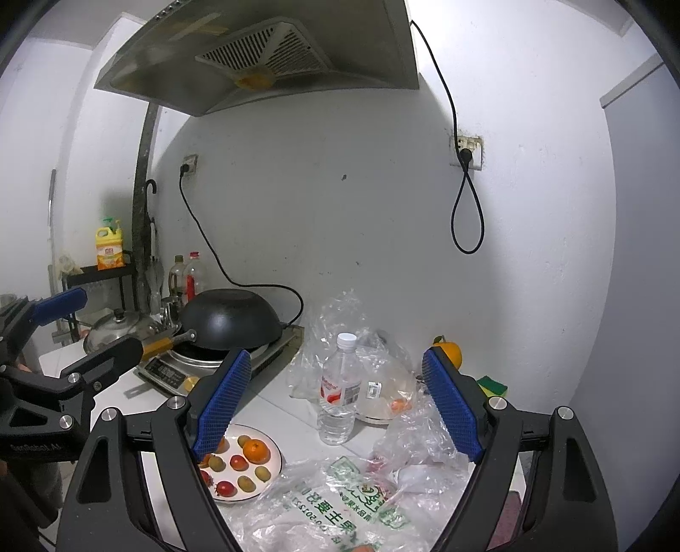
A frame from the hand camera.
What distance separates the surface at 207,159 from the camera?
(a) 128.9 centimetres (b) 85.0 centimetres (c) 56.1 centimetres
b
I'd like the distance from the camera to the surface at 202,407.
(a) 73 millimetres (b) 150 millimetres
a
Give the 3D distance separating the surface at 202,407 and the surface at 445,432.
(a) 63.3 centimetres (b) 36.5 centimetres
b
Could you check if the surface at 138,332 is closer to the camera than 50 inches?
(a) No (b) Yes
b
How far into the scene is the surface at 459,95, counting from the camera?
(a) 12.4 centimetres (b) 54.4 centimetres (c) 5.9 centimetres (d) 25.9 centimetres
b
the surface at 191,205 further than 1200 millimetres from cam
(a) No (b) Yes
a
